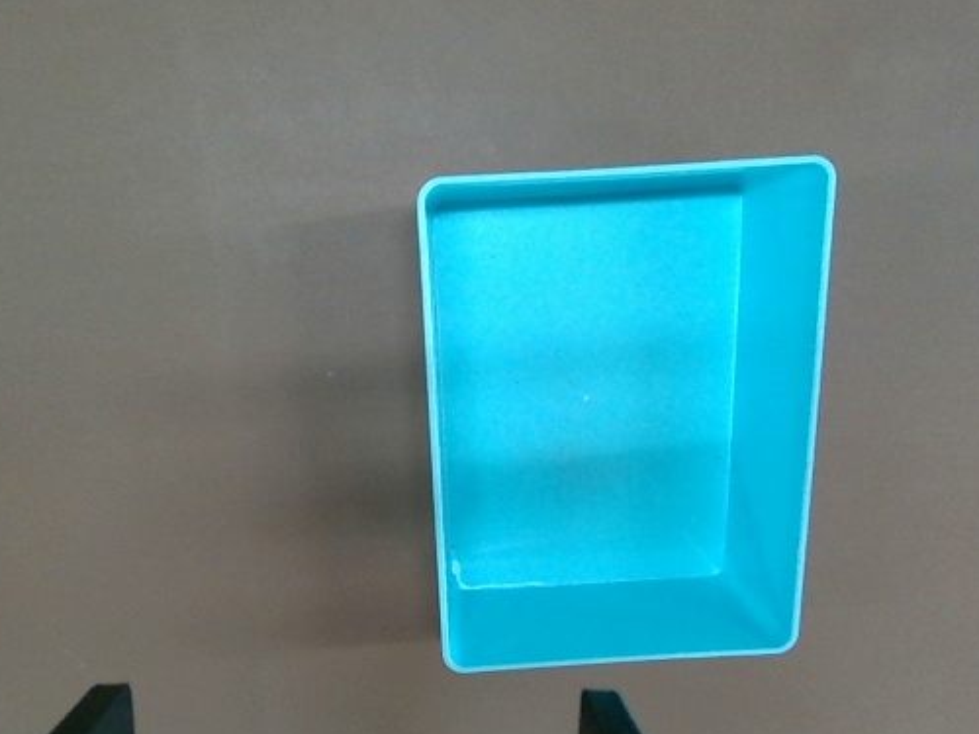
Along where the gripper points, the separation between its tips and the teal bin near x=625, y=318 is 40 centimetres.
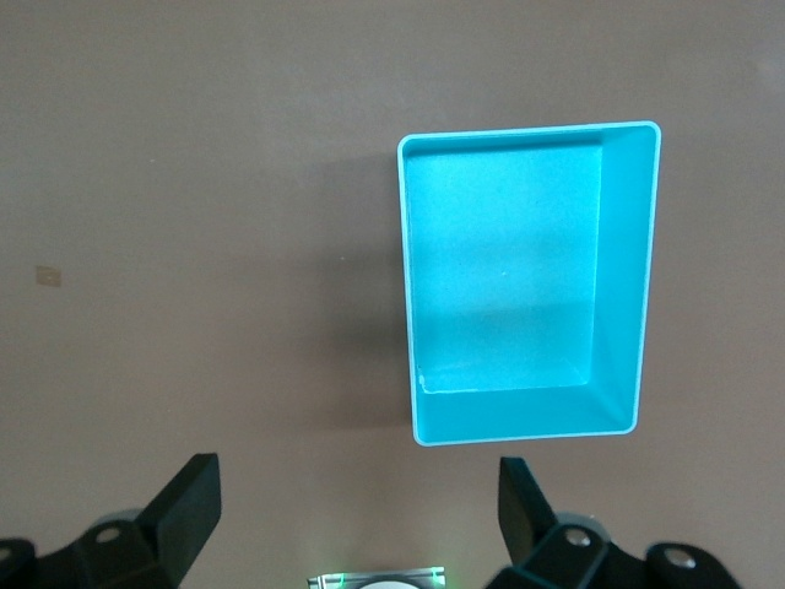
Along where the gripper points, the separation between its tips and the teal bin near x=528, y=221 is 40 centimetres.
